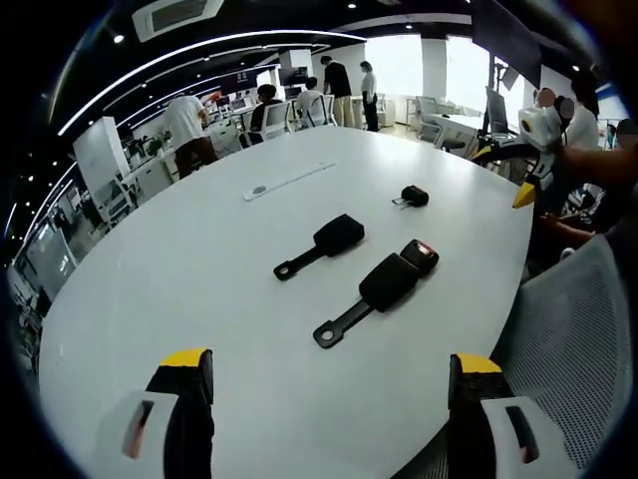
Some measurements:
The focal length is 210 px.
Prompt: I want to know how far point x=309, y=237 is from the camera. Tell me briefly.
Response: Estimated at 0.38 metres.

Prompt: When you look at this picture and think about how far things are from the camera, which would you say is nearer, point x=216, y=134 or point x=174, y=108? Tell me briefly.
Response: Point x=174, y=108, by the look of it.

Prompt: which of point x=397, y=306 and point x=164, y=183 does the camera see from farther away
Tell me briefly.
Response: Point x=164, y=183 is deeper.

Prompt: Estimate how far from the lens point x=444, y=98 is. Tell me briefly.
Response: The camera is 2.94 metres from point x=444, y=98.

